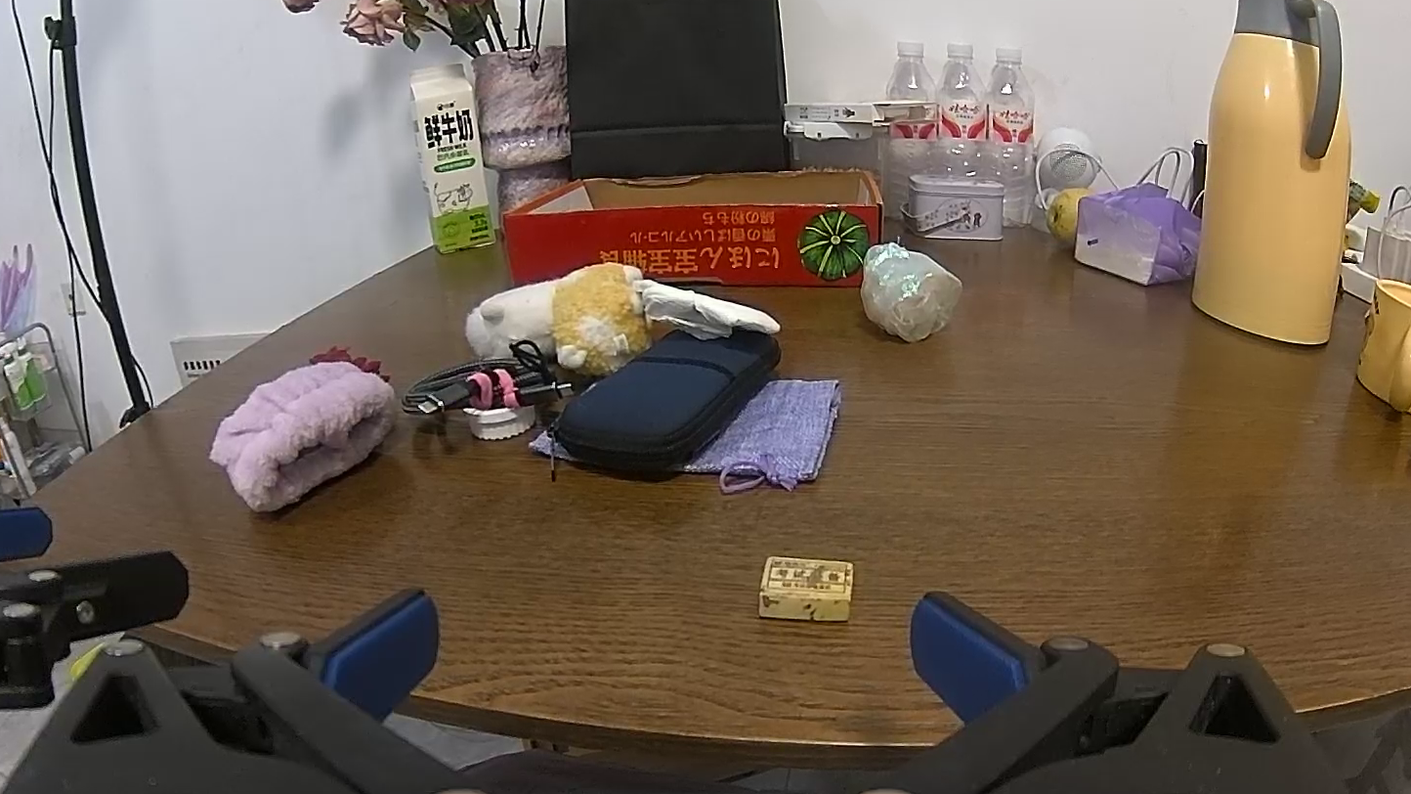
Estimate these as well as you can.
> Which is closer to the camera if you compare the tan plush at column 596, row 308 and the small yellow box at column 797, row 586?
the small yellow box
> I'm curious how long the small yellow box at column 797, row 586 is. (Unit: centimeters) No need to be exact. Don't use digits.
three centimetres
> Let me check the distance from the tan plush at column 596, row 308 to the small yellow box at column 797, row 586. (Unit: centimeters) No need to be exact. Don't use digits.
twenty-two centimetres
